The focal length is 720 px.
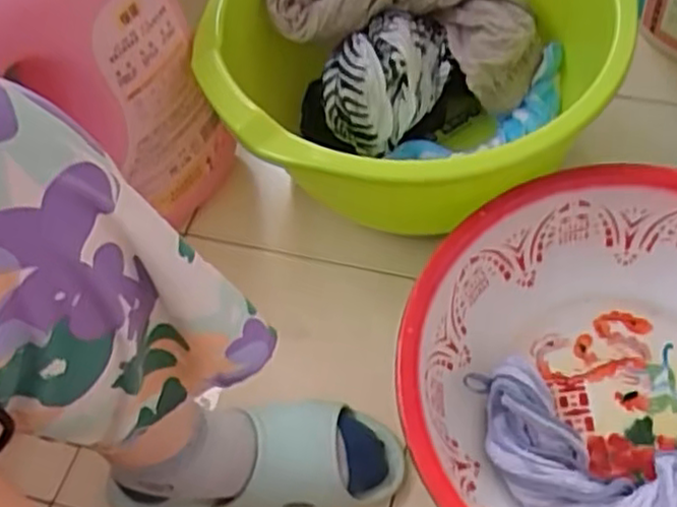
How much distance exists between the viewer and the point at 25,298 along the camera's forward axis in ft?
0.989

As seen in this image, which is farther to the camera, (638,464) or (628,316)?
(628,316)

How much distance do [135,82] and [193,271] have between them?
0.357m

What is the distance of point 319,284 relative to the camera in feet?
2.503

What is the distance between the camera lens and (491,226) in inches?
24.88

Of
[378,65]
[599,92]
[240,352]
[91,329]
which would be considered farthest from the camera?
[378,65]

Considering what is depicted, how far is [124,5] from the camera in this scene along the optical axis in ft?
2.052

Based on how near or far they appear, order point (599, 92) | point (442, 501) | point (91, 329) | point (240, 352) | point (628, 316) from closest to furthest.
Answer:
point (91, 329), point (240, 352), point (442, 501), point (599, 92), point (628, 316)

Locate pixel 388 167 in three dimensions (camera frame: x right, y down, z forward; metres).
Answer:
(0.042, -0.070, 0.587)

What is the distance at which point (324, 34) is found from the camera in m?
0.762

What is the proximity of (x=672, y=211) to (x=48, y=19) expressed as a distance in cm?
55.9

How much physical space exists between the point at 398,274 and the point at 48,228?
490mm

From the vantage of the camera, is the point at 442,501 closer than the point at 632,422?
Yes

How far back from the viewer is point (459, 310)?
2.115 ft

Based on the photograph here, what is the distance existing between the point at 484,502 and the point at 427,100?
1.406 feet

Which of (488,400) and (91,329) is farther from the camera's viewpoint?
(488,400)

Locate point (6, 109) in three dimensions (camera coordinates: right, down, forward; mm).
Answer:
(-125, -55, 293)

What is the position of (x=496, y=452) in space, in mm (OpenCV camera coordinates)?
(132, 166, 589)

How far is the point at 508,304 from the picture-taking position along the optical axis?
68.7 centimetres

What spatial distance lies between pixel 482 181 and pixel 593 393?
0.739 feet

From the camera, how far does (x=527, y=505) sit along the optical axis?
577mm

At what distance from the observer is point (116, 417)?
0.428 m

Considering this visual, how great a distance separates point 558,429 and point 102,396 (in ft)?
1.180
